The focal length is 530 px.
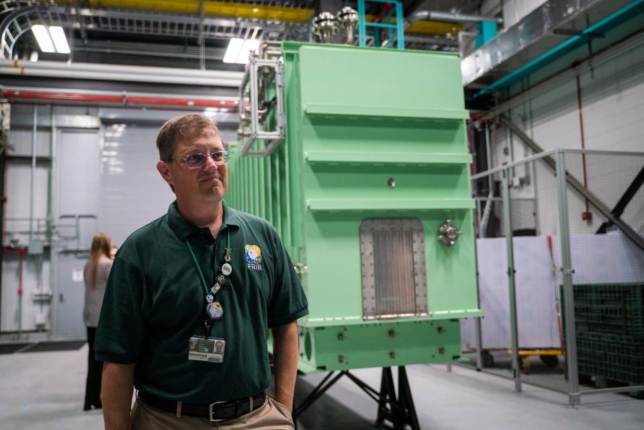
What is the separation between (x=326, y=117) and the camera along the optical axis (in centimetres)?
416

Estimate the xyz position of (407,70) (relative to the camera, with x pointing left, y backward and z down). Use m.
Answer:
(-0.70, -4.38, -1.19)

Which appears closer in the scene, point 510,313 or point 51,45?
point 510,313

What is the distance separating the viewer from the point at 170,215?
2.02 meters

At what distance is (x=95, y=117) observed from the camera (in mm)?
13211

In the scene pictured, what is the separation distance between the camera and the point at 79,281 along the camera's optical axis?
41.9 ft

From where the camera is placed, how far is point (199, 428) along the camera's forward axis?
73.4 inches

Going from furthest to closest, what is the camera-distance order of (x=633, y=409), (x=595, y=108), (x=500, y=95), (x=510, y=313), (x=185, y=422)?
(x=500, y=95)
(x=595, y=108)
(x=510, y=313)
(x=633, y=409)
(x=185, y=422)

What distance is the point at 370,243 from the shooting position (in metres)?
4.22

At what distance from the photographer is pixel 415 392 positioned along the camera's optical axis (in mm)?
6637

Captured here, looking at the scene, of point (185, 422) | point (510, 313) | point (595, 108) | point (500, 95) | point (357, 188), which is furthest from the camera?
point (500, 95)

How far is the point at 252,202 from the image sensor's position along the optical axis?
644 centimetres

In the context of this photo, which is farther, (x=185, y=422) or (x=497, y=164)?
(x=497, y=164)

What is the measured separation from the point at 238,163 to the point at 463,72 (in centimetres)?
489

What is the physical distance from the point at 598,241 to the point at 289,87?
488 cm

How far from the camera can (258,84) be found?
5.14m

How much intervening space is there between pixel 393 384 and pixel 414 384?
83.1 inches

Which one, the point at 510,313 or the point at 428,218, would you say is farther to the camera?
the point at 510,313

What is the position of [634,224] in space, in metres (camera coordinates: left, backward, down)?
(-4.27, -7.25, 0.13)

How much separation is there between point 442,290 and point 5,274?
11.9 metres

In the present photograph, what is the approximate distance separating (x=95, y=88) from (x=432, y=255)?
8.82m

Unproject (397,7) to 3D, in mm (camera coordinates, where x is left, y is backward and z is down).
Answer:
(-1335, -9438, -3690)

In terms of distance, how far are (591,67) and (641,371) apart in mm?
4805
